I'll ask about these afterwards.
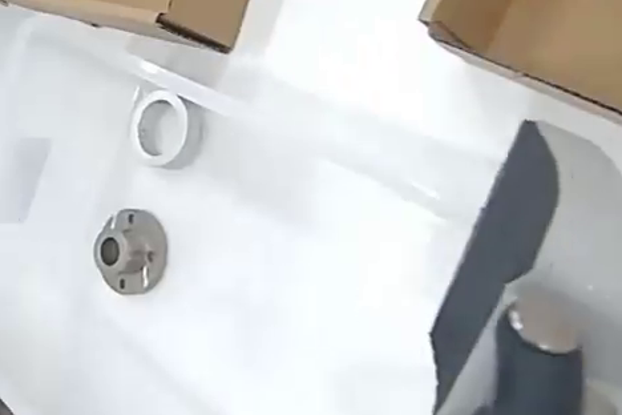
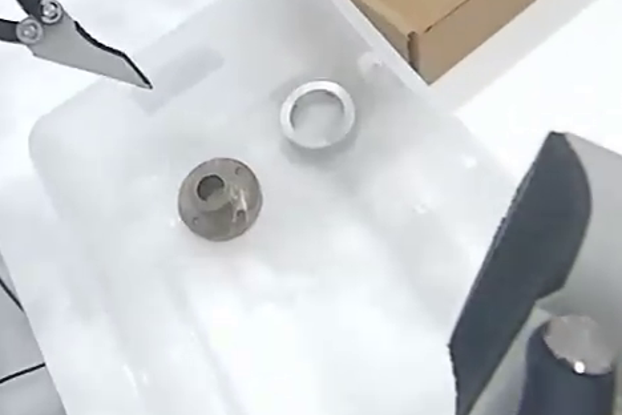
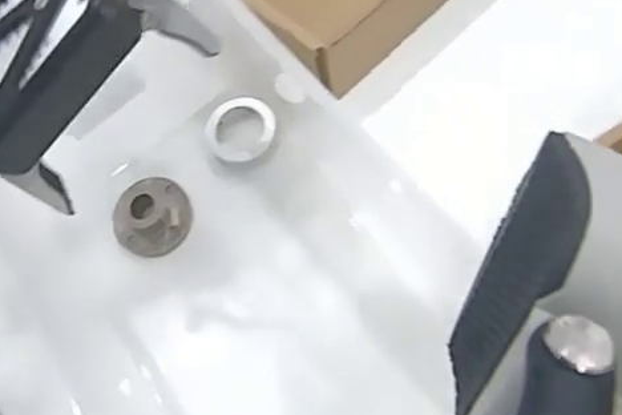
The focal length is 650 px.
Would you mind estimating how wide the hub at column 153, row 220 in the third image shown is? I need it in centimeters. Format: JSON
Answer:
{"result_cm": 5.4}
